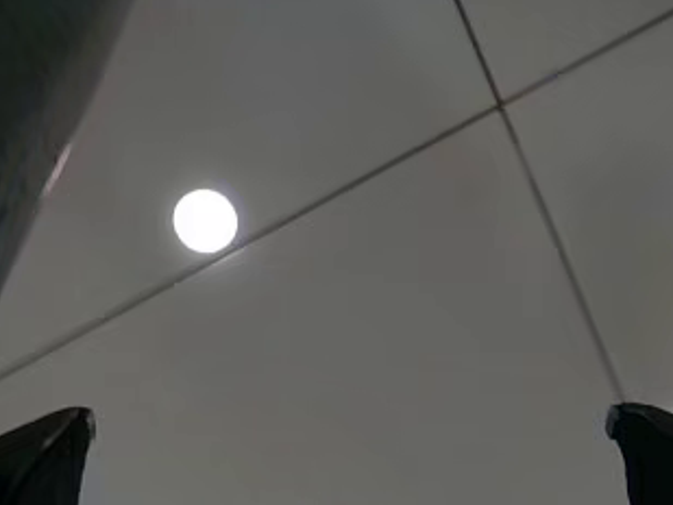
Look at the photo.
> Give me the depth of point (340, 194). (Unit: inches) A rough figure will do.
25 in
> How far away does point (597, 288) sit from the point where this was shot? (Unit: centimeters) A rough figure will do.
69 cm
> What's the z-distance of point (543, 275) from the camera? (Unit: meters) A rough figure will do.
0.67 m
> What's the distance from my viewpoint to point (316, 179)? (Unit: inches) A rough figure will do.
25 in
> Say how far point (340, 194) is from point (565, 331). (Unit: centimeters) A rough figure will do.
21 cm
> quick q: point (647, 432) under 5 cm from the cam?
Nope
